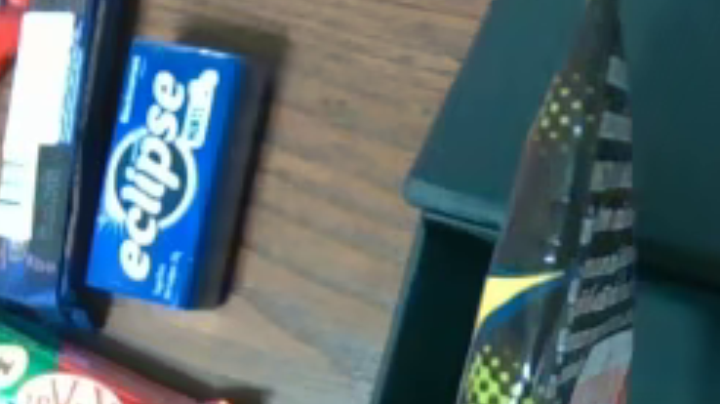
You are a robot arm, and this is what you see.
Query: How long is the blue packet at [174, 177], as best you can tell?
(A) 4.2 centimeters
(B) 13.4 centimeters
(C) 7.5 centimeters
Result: (C)
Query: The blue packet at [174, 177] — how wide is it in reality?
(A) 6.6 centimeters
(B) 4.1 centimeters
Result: (B)
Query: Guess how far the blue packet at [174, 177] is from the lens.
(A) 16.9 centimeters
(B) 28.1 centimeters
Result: (B)
